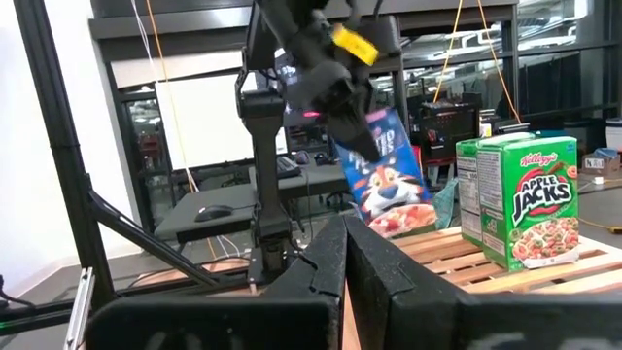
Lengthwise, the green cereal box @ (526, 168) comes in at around twelve centimetres.
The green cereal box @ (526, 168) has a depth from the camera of twenty-nine centimetres.
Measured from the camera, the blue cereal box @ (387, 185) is thirty-two centimetres away.
